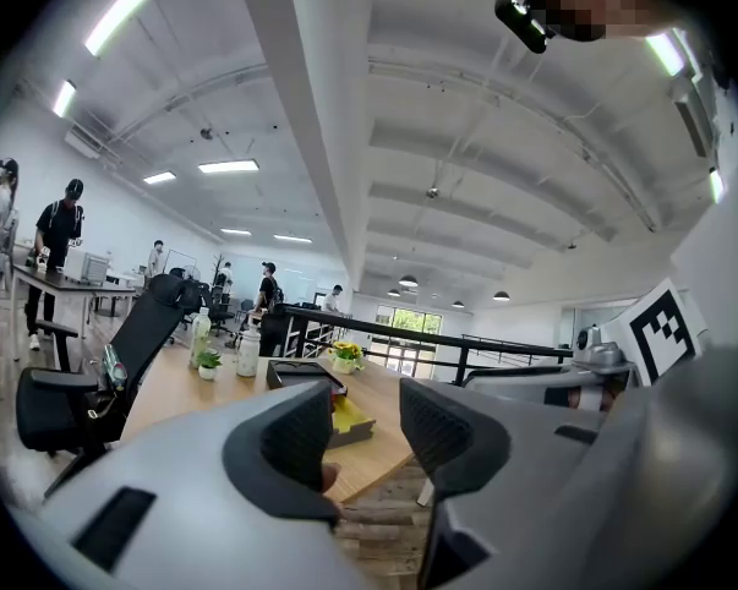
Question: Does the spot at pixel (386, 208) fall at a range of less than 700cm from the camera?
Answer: yes

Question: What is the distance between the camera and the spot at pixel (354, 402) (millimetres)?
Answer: 612mm

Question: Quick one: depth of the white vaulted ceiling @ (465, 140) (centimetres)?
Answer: 193.5cm

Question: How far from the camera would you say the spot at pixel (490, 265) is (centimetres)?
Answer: 562.4cm

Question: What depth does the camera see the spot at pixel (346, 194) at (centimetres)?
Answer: 208.4cm

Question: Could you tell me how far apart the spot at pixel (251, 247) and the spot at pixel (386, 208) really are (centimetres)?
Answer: 429.8cm

